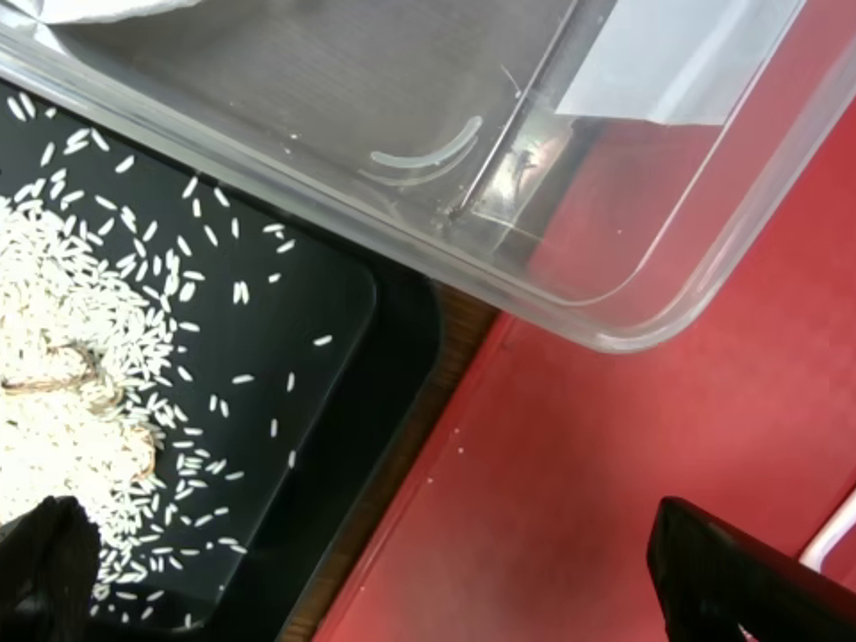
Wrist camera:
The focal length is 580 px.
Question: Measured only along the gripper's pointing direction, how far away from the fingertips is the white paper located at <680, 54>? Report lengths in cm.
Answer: Looks like 7.8 cm.

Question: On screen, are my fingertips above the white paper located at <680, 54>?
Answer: No.

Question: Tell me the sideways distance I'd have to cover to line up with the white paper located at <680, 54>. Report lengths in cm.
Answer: That's 7.3 cm to the right.

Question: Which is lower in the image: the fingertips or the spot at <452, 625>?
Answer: In the image, the spot at <452, 625> appears lower than the fingertips.

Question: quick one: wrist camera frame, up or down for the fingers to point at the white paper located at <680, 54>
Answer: Nudge it up.

